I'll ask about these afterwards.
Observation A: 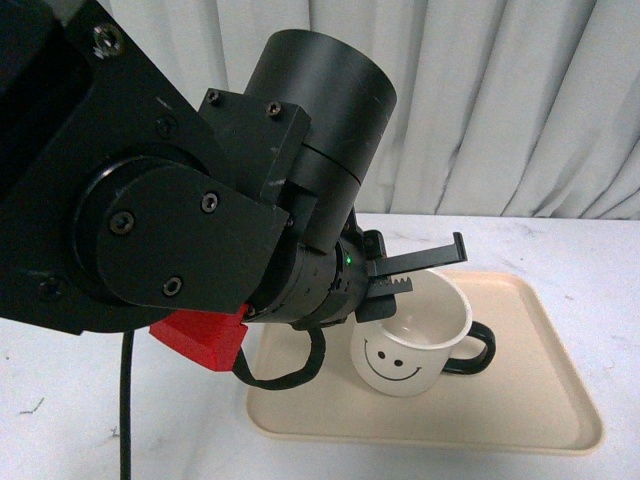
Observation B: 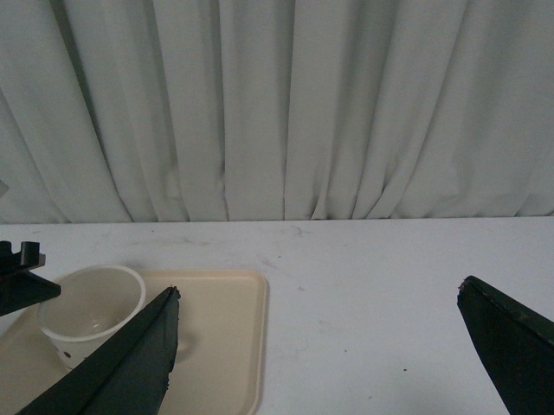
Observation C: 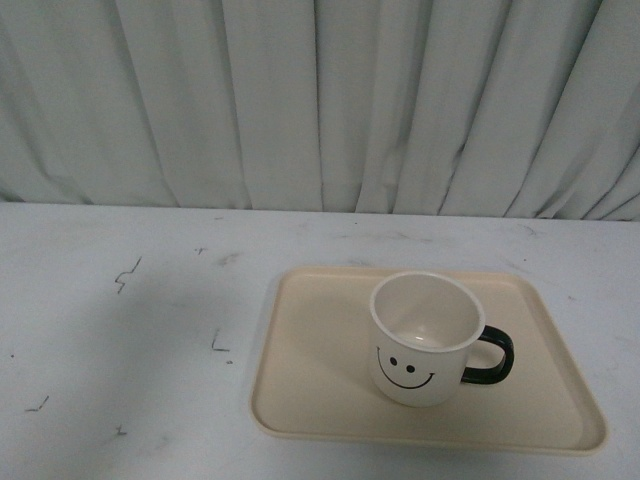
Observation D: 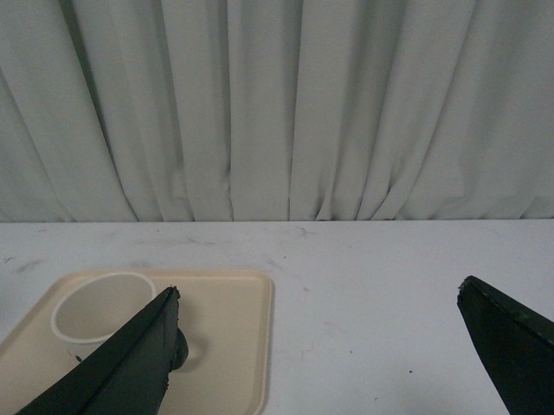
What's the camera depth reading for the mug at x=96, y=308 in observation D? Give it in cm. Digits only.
38.6

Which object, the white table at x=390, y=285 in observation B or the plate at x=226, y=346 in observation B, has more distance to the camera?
white table

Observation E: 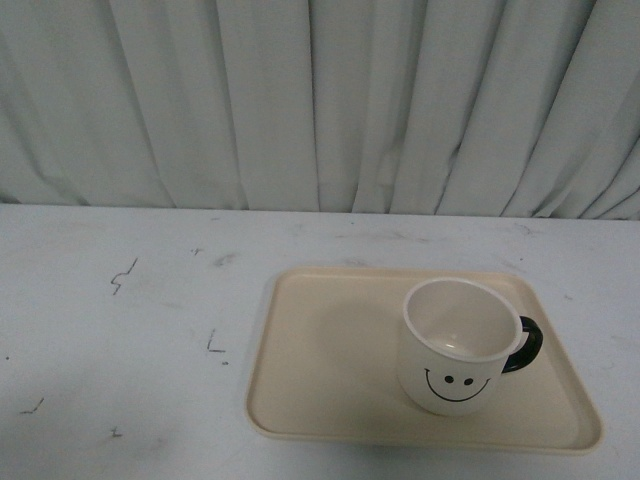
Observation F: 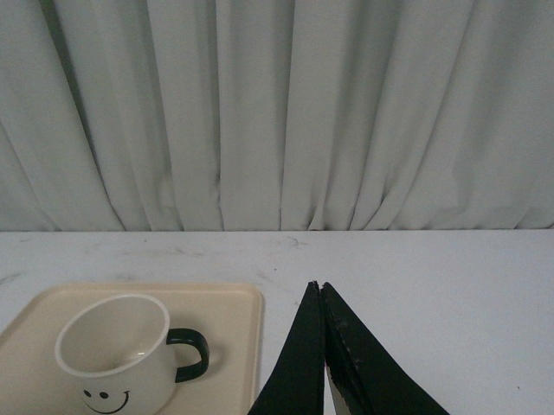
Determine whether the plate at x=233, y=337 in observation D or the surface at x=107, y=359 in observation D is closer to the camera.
surface at x=107, y=359 in observation D

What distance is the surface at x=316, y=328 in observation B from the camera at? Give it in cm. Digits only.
42.5

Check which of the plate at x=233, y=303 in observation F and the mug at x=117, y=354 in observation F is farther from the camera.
plate

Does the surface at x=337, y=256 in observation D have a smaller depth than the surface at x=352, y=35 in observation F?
no

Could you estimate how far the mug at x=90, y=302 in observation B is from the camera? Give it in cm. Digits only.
38.3

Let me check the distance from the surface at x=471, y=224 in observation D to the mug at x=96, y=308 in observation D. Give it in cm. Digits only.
61.1

